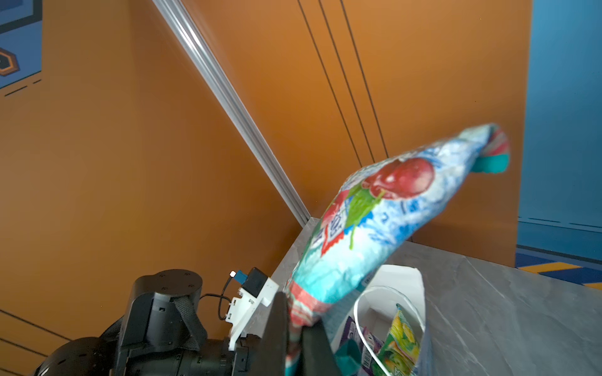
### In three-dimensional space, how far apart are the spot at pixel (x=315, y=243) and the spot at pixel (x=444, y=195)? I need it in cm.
roughly 4.5 centimetres

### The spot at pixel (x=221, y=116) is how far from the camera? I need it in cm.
roughly 64.7 centimetres

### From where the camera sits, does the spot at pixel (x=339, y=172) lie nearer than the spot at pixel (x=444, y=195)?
no

